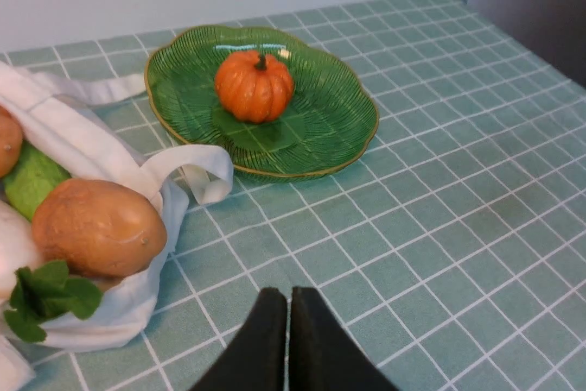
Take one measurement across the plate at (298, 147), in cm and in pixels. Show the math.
True size ~ 24.1 cm
Edge pixels: (155, 51), (363, 152)
Size in pixels = sqrt((363 - 155)**2 + (152 - 51)**2) = 231 px
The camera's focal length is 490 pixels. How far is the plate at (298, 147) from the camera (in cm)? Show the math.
Depth = focal length * true size / size in pixels = 490 * 24.1 / 231 = 51.1 cm
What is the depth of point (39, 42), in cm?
52.6
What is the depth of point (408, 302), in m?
0.425
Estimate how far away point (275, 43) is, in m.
0.587
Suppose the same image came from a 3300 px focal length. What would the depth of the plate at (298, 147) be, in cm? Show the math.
Depth = focal length * true size / size in pixels = 3300 * 24.1 / 231 = 344.3 cm
